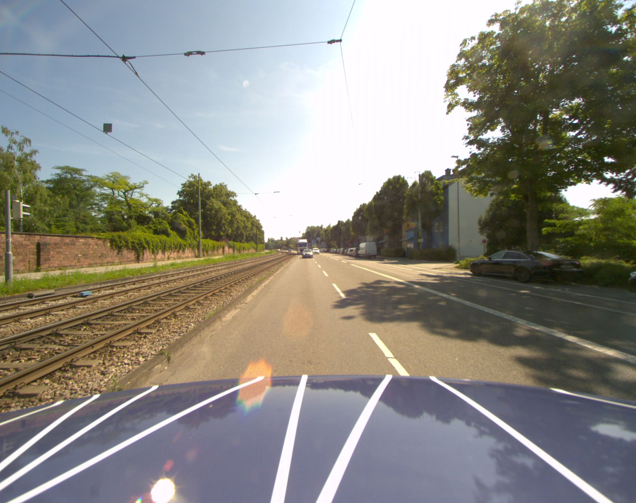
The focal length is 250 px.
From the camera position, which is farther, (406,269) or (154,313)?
(406,269)

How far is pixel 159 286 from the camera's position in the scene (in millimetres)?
10346

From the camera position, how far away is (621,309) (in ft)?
23.7

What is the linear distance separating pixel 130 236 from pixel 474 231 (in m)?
36.8

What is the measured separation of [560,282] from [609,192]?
835 inches

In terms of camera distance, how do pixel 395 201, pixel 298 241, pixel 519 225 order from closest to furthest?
pixel 519 225
pixel 395 201
pixel 298 241

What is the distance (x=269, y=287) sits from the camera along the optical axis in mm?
10542

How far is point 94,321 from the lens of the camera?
533cm

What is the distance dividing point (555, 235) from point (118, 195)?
52041mm

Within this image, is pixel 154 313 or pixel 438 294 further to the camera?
pixel 438 294

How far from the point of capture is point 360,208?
63.3m

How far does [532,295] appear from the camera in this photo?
9.00 meters

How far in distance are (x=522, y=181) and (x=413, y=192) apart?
1792cm

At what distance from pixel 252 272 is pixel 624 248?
68.3 ft

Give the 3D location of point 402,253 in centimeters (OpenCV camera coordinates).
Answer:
(1302, 32, 3958)

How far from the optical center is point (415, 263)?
27.7 m

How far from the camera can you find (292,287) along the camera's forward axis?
10.4m

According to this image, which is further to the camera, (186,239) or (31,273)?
(186,239)

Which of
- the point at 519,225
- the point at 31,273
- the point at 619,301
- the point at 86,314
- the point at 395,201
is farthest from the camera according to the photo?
the point at 395,201

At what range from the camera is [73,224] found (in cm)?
5859

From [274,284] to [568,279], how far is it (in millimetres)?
12278

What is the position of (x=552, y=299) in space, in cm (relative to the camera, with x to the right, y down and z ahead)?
(743, 152, 834)

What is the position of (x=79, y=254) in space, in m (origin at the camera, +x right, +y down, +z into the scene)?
(-15.25, 0.22, 15.11)
